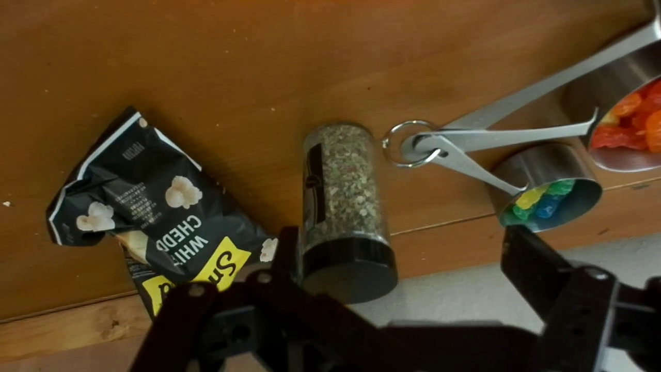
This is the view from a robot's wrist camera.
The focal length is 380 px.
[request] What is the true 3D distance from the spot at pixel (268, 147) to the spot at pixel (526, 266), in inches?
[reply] About 5.8 inches apart.
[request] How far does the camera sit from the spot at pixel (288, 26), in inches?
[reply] 6.5 inches from the camera.
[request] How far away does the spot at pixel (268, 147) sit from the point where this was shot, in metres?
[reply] Close to 0.223 metres.
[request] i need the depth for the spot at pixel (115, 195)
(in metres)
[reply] I'd say 0.218 metres.
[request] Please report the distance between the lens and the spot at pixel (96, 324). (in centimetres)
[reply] Looks like 36.1 centimetres.
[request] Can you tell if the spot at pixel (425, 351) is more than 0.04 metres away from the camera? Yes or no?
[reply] yes
